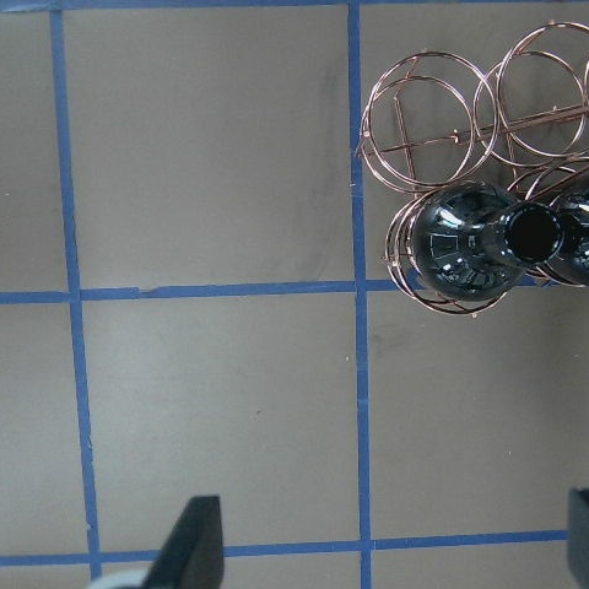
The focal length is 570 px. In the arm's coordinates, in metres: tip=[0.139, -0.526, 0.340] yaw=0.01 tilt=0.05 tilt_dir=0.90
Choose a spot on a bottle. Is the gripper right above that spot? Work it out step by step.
Bottle: pixel (459, 266)
Where the gripper would land: (351, 341)
Error right in the image: about 0.057 m
Error up in the image: about 0.065 m
Image right, in the arm's axes = (cos(yaw), sin(yaw)) = (cos(0.01), sin(0.01)) = (1.000, 0.010)
Image up, in the arm's axes = (-sin(yaw), cos(yaw)) = (-0.010, 1.000)
Move = error right * image right + error up * image up = 0.057 * (1.000, 0.010) + 0.065 * (-0.010, 1.000) = (0.056, 0.066) m
Goal = tip + move = (0.139, -0.526) + (0.056, 0.066) = (0.195, -0.460) m
Distance to move = sqrt(0.056^2 + 0.066^2) = 0.087 m
Lined up (within 0.02 m)? 0.087 >= 0.02, so no
